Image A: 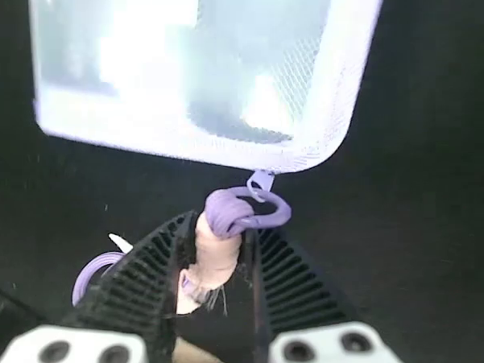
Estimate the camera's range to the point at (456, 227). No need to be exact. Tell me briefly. The point at (456, 227) sits 22 cm from the camera.
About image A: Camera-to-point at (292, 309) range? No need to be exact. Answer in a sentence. The photo places the point at (292, 309) at a depth of 9 cm.
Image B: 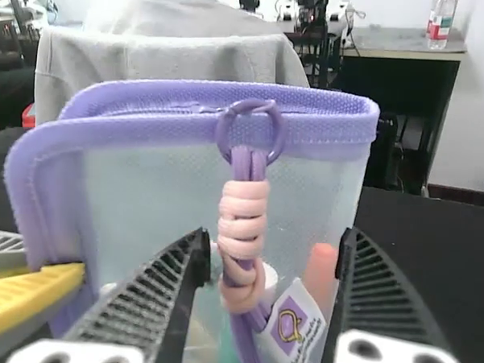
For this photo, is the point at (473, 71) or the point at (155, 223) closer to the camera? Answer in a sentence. Between the point at (155, 223) and the point at (473, 71), the nearer to the camera turns out to be the point at (155, 223).
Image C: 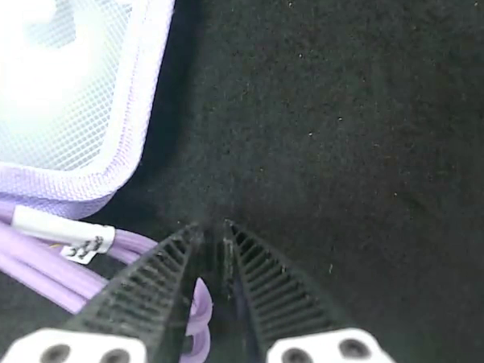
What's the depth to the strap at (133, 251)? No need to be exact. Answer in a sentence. From the viewpoint of this photo, the strap at (133, 251) is 13 cm away.
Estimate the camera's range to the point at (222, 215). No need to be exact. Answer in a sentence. The range from the camera to the point at (222, 215) is 14 cm.
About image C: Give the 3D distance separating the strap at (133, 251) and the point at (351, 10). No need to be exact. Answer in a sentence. The straight-line distance between the strap at (133, 251) and the point at (351, 10) is 13 cm.
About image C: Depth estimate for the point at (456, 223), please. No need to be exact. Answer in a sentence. The camera is separated from the point at (456, 223) by 15 cm.
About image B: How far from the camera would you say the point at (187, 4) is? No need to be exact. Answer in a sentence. From the lens, the point at (187, 4) is about 65 cm away.
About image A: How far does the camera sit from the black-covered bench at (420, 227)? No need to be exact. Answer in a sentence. By my estimate, the black-covered bench at (420, 227) is 22 cm from the camera.
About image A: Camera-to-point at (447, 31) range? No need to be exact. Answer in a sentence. The point at (447, 31) lies at roughly 17 cm from the camera.
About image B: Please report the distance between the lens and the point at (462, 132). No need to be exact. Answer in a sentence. In camera coordinates, the point at (462, 132) has a depth of 149 cm.
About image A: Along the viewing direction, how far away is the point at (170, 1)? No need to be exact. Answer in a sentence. Looking through the camera, the point at (170, 1) is about 17 cm away.
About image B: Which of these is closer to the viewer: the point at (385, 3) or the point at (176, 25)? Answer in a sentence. Comparing the point at (385, 3) and the point at (176, 25), the smaller distance from the camera belongs to the point at (176, 25).
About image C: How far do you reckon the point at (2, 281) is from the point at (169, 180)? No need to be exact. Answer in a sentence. Taking depth into account, the point at (2, 281) and the point at (169, 180) are 7 cm apart.
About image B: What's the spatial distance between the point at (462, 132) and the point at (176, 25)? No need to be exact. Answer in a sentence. A straight line from the point at (462, 132) to the point at (176, 25) would be 131 cm long.
